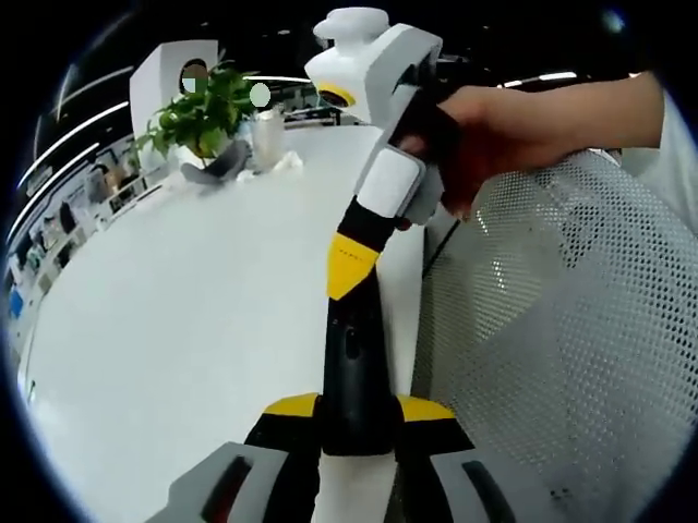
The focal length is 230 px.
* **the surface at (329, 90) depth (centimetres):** 10.7
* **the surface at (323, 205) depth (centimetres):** 30.3
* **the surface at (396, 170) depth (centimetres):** 9.1
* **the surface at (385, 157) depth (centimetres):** 8.9
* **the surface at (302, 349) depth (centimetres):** 14.8
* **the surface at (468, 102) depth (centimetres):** 8.2
